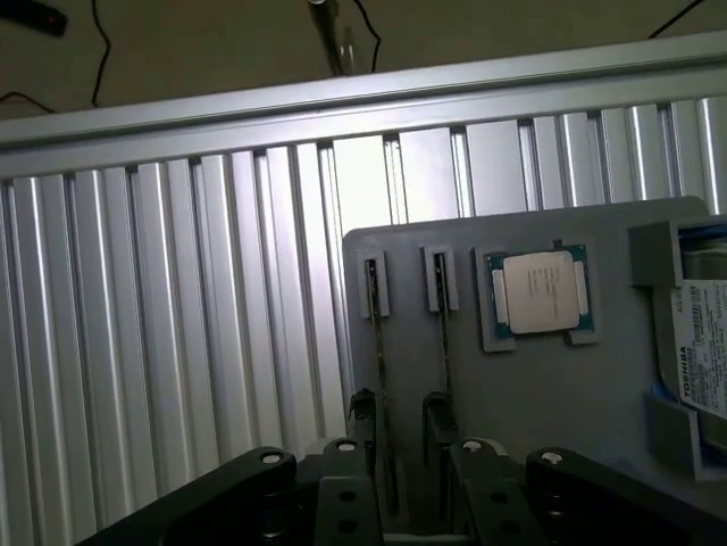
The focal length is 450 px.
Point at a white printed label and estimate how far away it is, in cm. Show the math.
Position in the image: (700, 300)
Edges: (699, 280), (699, 408)
Size in the image = 408 - 280 = 128 px
Real size ≈ 6.2 cm
Distance from the camera = focal length * real size / size in the image = 450 * 6.2 / 128 = 21.8 cm
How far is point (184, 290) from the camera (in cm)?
27.0
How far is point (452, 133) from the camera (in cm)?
26.5
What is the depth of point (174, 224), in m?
0.271
